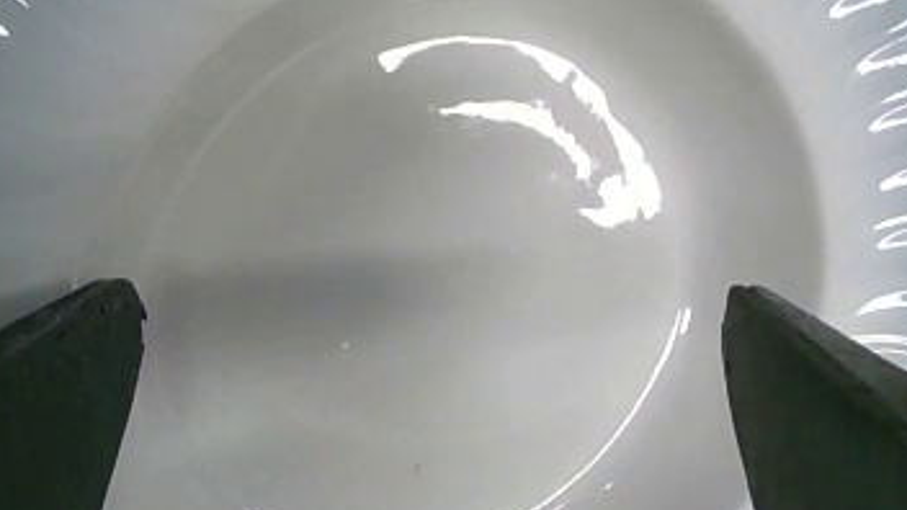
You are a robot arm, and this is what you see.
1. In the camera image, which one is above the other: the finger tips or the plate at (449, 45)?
The plate at (449, 45).
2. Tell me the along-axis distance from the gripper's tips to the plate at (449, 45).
Approximately 5.8cm.
